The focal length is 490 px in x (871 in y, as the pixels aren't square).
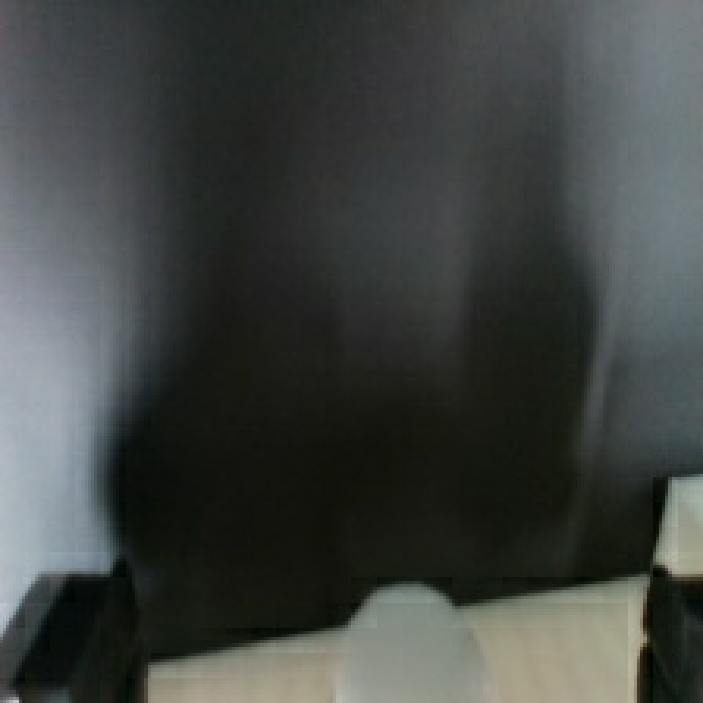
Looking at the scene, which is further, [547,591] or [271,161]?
[547,591]

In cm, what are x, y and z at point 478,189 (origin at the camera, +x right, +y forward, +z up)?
(2.0, 7.9, 1.4)

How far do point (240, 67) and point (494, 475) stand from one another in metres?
0.062

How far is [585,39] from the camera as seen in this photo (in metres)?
0.075

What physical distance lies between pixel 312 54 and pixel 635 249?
2.31 inches

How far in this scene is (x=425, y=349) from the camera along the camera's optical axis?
0.086 metres

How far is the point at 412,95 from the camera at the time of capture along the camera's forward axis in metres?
0.074

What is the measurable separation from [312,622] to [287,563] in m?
0.011

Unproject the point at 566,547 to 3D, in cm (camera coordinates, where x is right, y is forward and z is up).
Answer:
(4.4, 10.4, -2.4)

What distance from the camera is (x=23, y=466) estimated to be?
83 mm

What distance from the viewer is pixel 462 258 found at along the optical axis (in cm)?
8.2

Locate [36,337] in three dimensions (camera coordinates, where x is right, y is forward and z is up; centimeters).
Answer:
(-4.9, 7.7, 0.1)

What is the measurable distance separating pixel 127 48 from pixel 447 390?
0.059 meters

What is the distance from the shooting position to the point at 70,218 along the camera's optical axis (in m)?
0.072

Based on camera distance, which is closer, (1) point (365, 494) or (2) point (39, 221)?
(2) point (39, 221)

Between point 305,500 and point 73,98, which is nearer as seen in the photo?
point 73,98

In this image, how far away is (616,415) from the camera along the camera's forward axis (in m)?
0.096

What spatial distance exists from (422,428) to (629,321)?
0.128 ft

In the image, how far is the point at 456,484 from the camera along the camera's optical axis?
95 mm

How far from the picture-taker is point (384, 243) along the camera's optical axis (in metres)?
0.080

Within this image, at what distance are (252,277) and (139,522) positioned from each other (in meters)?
0.034
